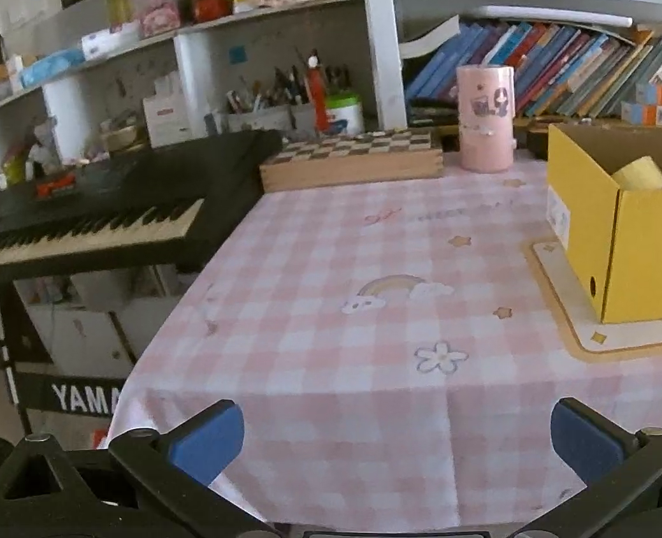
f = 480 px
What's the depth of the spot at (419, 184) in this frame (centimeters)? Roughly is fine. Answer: about 69 centimeters
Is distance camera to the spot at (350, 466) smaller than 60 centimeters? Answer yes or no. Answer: yes
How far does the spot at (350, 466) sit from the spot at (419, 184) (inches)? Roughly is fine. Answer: about 17 inches
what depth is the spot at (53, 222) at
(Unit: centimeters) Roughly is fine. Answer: about 81 centimeters
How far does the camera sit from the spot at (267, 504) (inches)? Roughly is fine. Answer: about 17 inches
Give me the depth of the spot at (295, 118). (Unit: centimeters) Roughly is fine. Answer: about 102 centimeters
